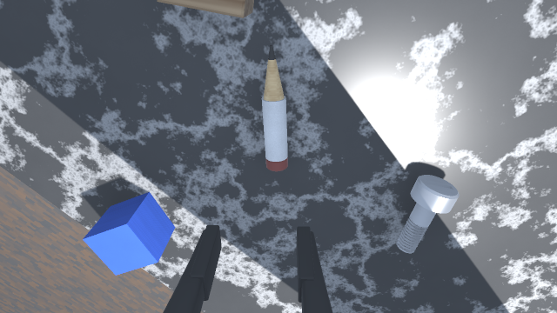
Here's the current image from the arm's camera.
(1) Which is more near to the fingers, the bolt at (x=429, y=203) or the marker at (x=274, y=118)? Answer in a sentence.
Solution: The fingertips lie closer to one of the bolt at (x=429, y=203) and the marker at (x=274, y=118): the marker.
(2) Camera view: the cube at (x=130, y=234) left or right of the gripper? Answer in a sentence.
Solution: In the photo, the cube at (x=130, y=234) is found to the left of the gripper.
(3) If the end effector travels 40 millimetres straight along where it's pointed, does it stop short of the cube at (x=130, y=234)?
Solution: Yes.
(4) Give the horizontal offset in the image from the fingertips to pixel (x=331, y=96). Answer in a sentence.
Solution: The off-center distance of pixel (x=331, y=96) from the gripper centerline is 42 millimetres to the right.
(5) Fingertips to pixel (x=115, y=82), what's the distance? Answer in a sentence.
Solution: The distance from the fingertips to pixel (x=115, y=82) is 172 millimetres.
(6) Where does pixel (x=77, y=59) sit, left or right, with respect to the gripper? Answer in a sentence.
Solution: Relative to my fingers, pixel (x=77, y=59) is on my left.
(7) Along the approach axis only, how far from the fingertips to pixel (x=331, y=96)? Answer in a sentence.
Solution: The gripper's remaining advance to be level with pixel (x=331, y=96) is 125 millimetres.
